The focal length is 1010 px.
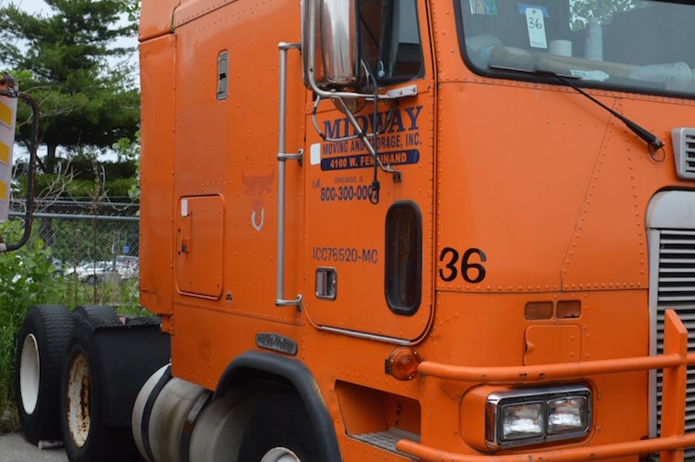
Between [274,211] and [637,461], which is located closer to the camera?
[637,461]

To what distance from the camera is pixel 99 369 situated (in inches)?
264

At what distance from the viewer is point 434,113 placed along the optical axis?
11.7 ft

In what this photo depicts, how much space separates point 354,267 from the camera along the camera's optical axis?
4052 mm

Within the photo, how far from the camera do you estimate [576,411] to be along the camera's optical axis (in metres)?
3.44

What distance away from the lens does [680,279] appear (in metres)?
3.75

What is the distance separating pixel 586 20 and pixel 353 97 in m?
0.95

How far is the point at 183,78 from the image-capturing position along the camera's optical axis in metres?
5.81

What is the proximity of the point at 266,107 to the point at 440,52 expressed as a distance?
1473mm

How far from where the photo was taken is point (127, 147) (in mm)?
24101

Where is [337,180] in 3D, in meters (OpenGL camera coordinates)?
(-0.04, 0.21, -4.20)

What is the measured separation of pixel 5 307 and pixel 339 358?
259 inches

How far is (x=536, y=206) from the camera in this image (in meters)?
3.48

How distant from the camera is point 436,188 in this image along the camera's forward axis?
3.56m

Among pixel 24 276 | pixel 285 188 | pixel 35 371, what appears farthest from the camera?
pixel 24 276

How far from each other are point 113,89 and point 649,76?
30056 millimetres

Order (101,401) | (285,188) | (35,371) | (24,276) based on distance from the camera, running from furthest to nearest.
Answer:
(24,276), (35,371), (101,401), (285,188)

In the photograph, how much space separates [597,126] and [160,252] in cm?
319

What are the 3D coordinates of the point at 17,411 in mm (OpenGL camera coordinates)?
(-2679, -1474, -8520)

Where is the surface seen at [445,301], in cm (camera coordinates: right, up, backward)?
(34, -25, -350)

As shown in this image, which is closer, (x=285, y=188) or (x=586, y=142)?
(x=586, y=142)

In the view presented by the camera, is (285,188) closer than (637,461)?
No

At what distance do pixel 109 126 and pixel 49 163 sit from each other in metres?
2.73
